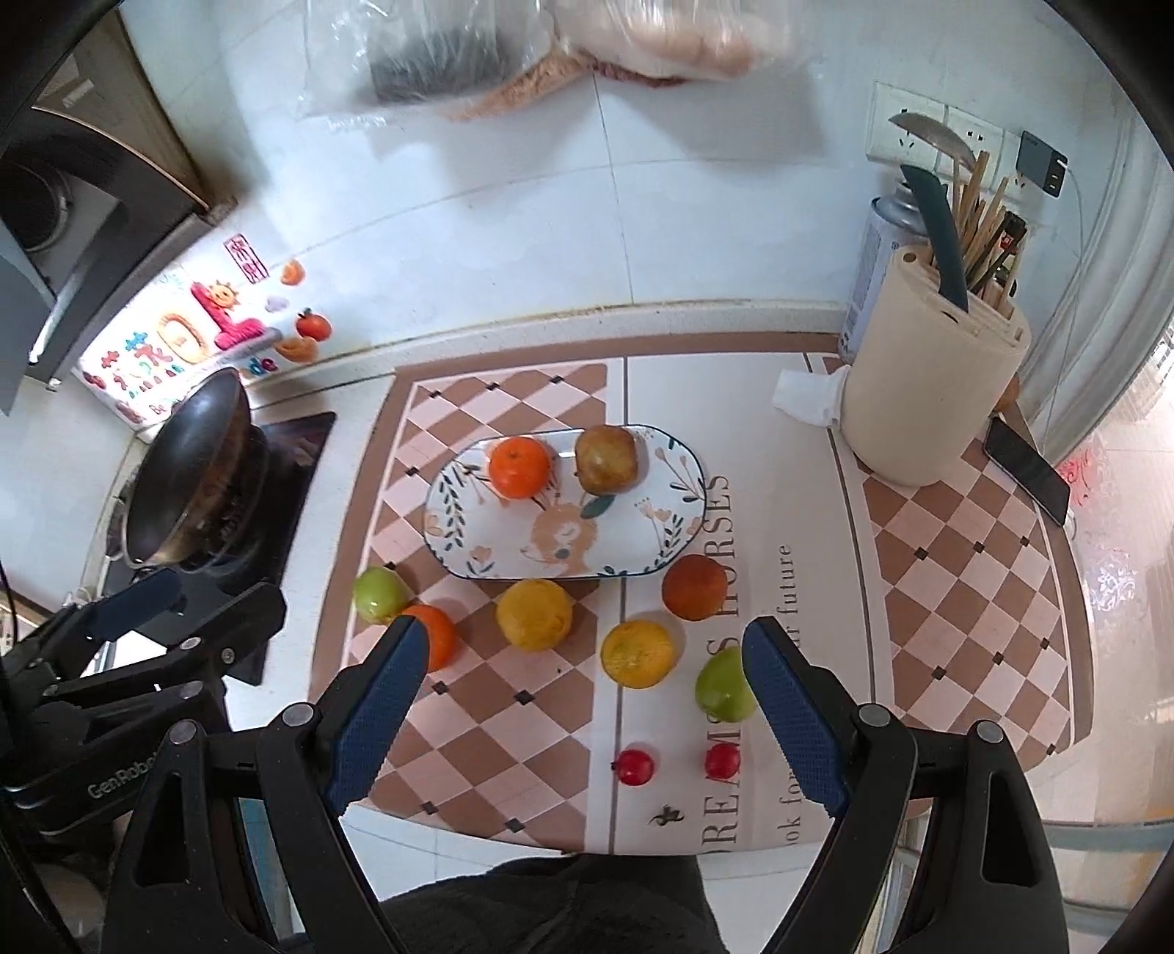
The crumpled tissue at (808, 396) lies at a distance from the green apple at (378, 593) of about 49.2 cm.
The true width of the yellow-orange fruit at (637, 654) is 5.8 cm.
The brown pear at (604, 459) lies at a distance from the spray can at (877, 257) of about 35.1 cm.
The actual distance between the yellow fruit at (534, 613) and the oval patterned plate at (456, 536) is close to 14.3 cm.
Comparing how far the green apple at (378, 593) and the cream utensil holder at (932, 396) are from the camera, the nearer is the cream utensil holder.
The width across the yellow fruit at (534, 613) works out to 6.5 cm.
